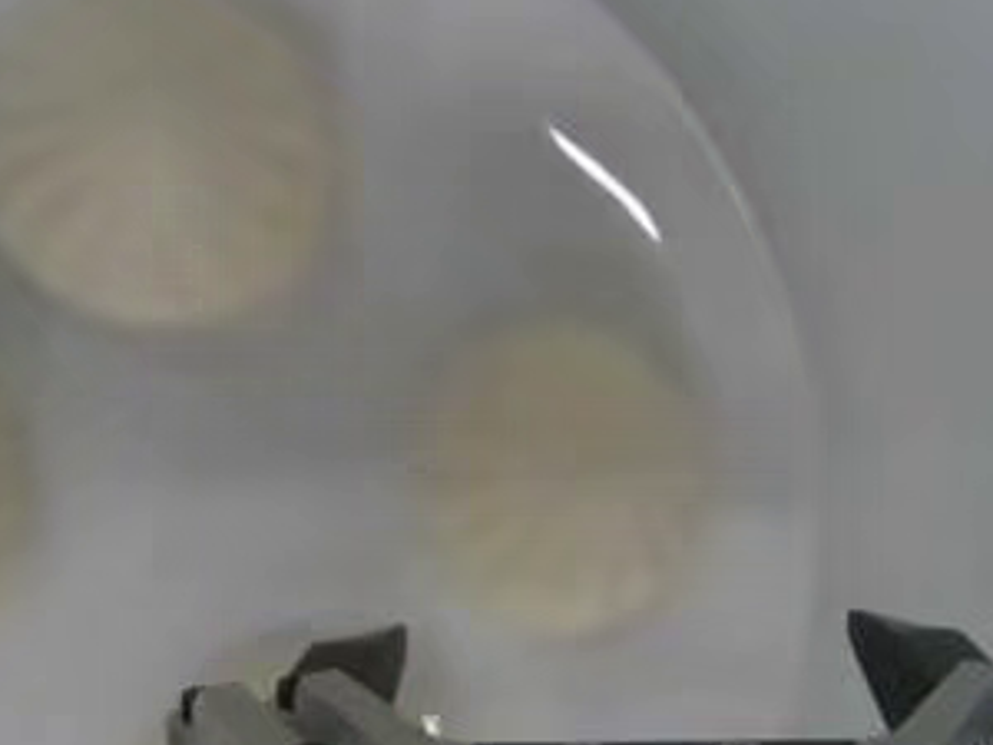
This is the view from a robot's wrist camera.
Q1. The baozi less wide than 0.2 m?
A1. Yes.

